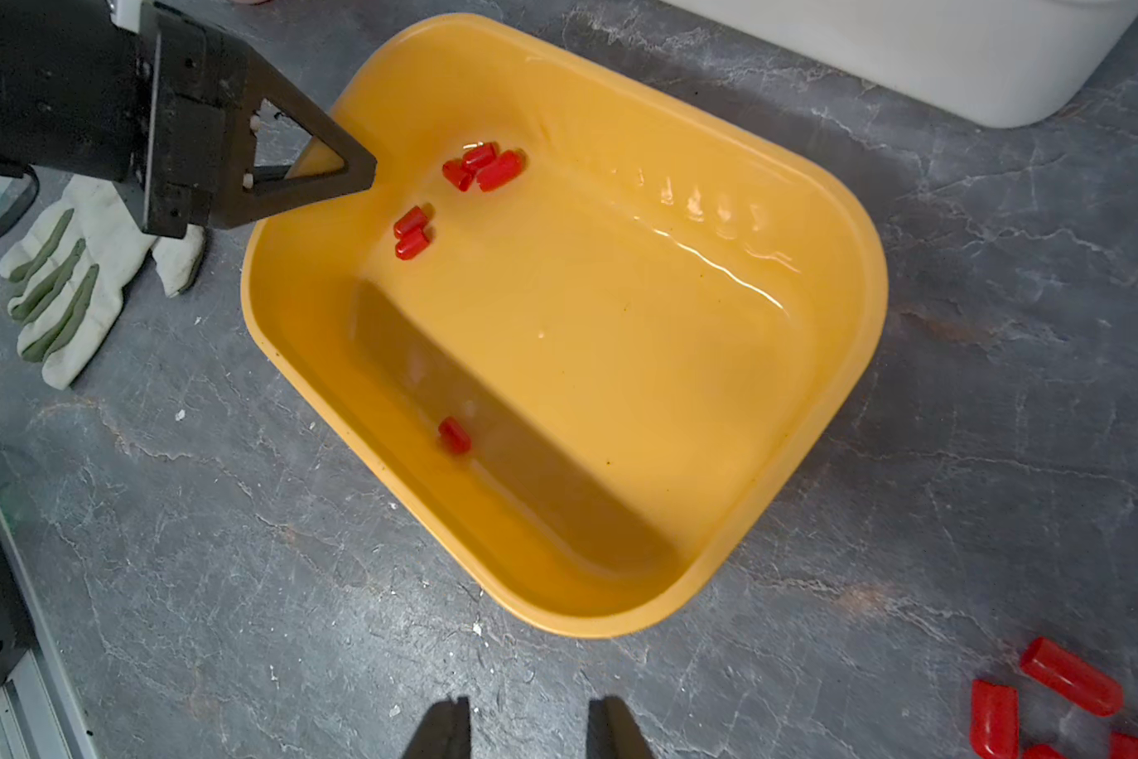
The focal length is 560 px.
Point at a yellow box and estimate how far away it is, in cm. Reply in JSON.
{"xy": [634, 311], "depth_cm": 25.2}
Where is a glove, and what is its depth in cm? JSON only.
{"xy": [71, 267], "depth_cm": 41.5}
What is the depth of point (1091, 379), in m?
0.191
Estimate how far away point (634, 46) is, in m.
0.285
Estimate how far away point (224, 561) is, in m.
0.316
